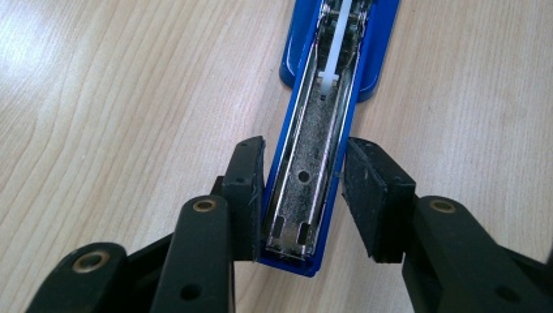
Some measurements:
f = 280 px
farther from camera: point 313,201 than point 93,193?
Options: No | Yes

No

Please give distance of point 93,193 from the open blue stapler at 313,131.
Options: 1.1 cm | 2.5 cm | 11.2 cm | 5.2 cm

11.2 cm

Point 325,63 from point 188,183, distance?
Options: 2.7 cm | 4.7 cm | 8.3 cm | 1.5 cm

8.3 cm

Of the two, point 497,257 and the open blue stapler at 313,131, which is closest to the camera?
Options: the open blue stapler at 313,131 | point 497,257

point 497,257

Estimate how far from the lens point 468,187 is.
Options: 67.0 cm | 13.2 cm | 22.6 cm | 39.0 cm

13.2 cm

